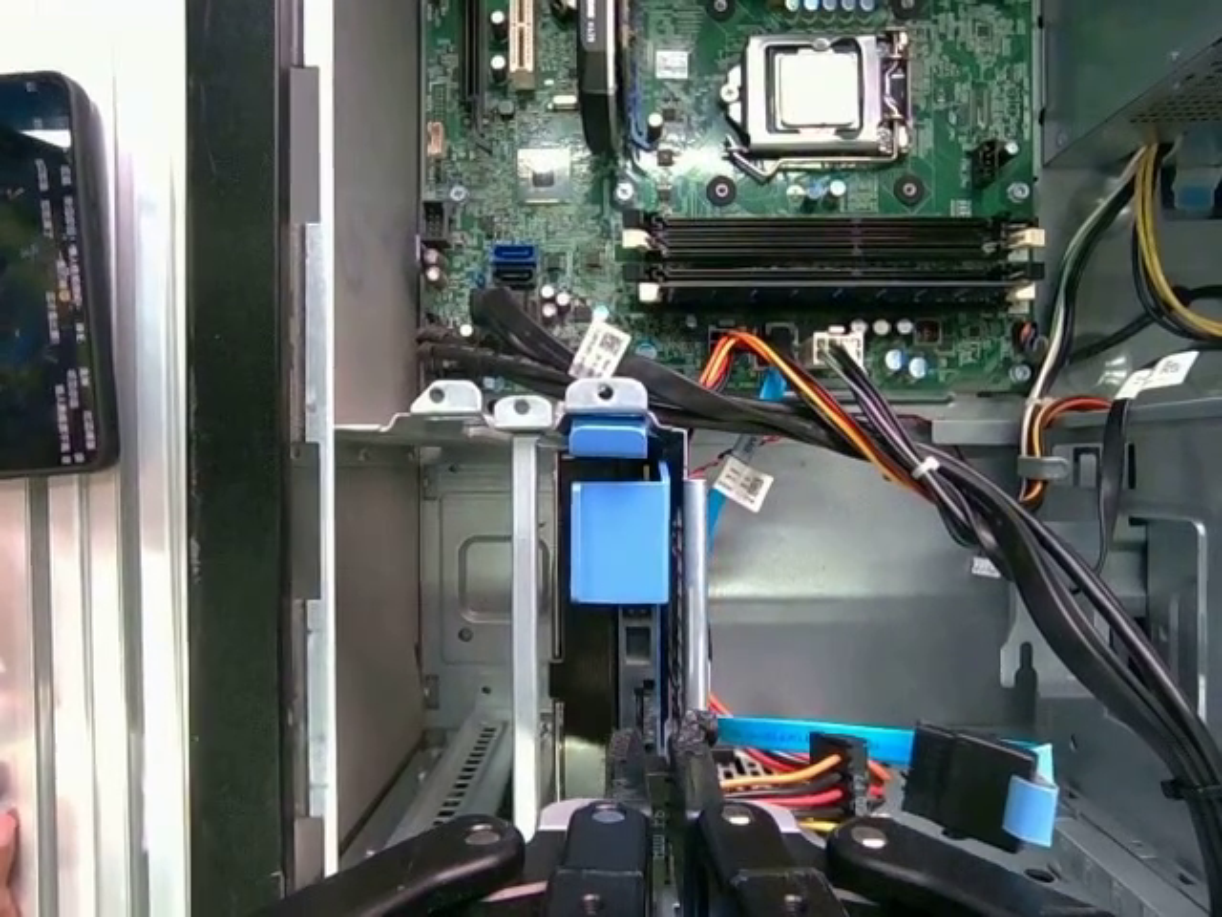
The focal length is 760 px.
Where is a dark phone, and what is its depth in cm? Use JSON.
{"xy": [58, 371], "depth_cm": 31.2}
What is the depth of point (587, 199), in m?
0.301
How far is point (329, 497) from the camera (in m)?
0.153
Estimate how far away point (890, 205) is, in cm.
29.9
